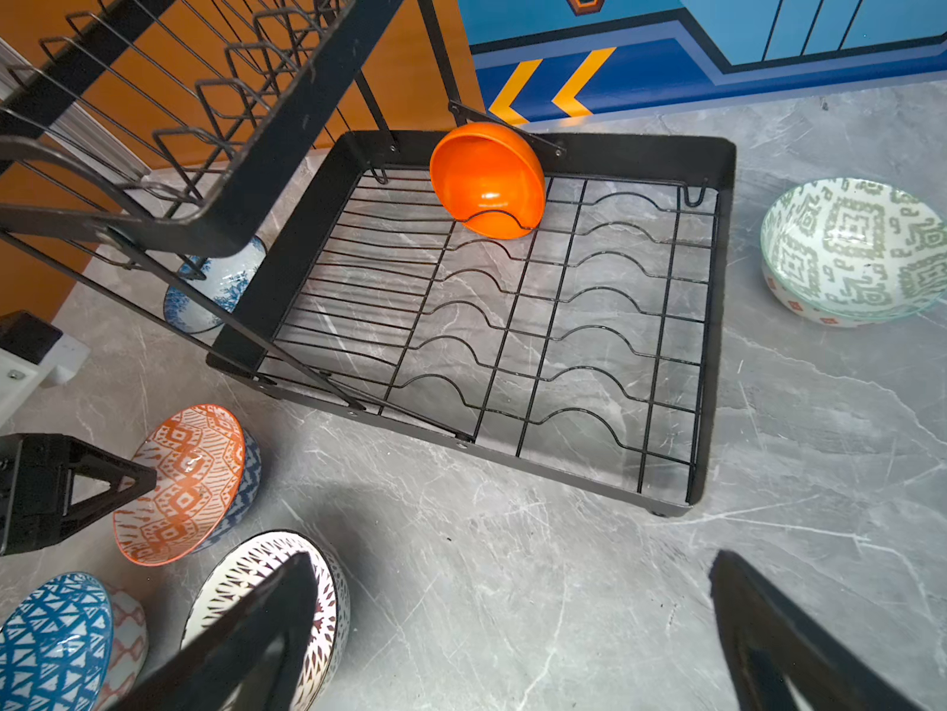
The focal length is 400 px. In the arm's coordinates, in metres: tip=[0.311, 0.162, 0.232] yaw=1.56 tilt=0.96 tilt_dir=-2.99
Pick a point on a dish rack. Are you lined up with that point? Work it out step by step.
Dish rack: at (531, 351)
Going straight down, the gripper lands at: (577, 567)
Gap right in the image ≈ -0.027 m
Gap up in the image ≈ 0.162 m
Image right, in the arm's axes = (cos(yaw), sin(yaw)) = (cos(1.56), sin(1.56)) = (0.011, 1.000)
Image up, in the arm's axes = (-sin(yaw), cos(yaw)) = (-1.000, 0.011)
Move = gap right · image right + gap up · image up = -0.027 · (0.011, 1.000) + 0.162 · (-1.000, 0.011) = (-0.162, -0.025) m
Target = tip + move = (0.311, 0.162) + (-0.162, -0.025) = (0.149, 0.137) m
Distance to move = √((-0.162)² + (-0.025)²) = 0.164 m
Lined up (within 0.02 m)? 0.164 ≥ 0.02, so no
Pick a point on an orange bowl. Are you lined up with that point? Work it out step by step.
Orange bowl: at (488, 181)
Going straight down, the gripper lands at: (577, 567)
Gap right in the image ≈ -0.056 m
Gap up in the image ≈ 0.311 m
Image right, in the arm's axes = (cos(yaw), sin(yaw)) = (cos(1.56), sin(1.56)) = (0.011, 1.000)
Image up, in the arm's axes = (-sin(yaw), cos(yaw)) = (-1.000, 0.011)
Move = gap right · image right + gap up · image up = -0.056 · (0.011, 1.000) + 0.311 · (-1.000, 0.011) = (-0.312, -0.053) m
Target = tip + move = (0.311, 0.162) + (-0.312, -0.053) = (-0.001, 0.109) m
Distance to move = √((-0.312)² + (-0.053)²) = 0.316 m
Lined up (within 0.02 m)? 0.316 ≥ 0.02, so no
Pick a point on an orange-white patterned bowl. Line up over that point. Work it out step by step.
Orange-white patterned bowl: at (196, 448)
Going straight down, the gripper lands at: (577, 567)
Gap right in the image ≈ -0.336 m
Gap up in the image ≈ 0.093 m
Image right, in the arm's axes = (cos(yaw), sin(yaw)) = (cos(1.56), sin(1.56)) = (0.011, 1.000)
Image up, in the arm's axes = (-sin(yaw), cos(yaw)) = (-1.000, 0.011)
Move = gap right · image right + gap up · image up = -0.336 · (0.011, 1.000) + 0.093 · (-1.000, 0.011) = (-0.097, -0.335) m
Target = tip + move = (0.311, 0.162) + (-0.097, -0.335) = (0.214, -0.173) m
Distance to move = √((-0.097)² + (-0.335)²) = 0.349 m
Lined up before the move (within 0.02 m)? 0.349 ≥ 0.02, so no
